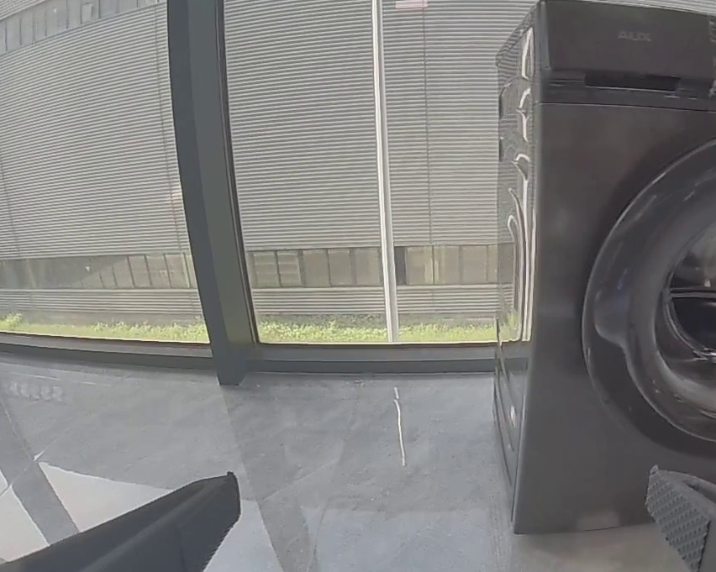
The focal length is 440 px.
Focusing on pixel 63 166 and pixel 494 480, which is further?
pixel 63 166

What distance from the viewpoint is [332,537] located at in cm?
74.4

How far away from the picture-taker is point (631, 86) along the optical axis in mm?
397

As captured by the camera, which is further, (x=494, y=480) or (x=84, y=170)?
(x=84, y=170)

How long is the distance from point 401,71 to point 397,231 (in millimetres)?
421

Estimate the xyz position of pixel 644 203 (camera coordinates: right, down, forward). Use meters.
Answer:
(0.329, -0.094, 0.433)

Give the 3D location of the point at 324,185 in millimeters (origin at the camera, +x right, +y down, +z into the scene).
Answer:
(-93, -272, 1174)

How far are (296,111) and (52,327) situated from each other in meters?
1.260

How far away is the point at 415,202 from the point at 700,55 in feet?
2.674

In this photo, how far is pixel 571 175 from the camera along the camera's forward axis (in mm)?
451

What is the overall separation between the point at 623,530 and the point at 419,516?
37.4 centimetres

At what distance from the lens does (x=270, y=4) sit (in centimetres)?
102.8

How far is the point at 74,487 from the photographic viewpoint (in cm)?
88.9

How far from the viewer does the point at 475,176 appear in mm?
1084

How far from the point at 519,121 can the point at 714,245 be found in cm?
32.9

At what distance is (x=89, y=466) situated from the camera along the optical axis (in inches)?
37.63

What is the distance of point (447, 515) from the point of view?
2.480 feet

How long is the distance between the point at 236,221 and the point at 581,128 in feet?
3.304

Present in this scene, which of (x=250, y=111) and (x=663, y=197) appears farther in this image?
(x=250, y=111)

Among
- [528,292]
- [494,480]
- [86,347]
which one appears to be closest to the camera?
[528,292]

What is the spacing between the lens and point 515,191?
60.9 centimetres

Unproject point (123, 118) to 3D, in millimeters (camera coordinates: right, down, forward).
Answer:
(-710, -480, 1191)

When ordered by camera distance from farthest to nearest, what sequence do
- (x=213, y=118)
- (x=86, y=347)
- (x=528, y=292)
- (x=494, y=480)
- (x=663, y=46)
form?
(x=86, y=347), (x=213, y=118), (x=494, y=480), (x=528, y=292), (x=663, y=46)
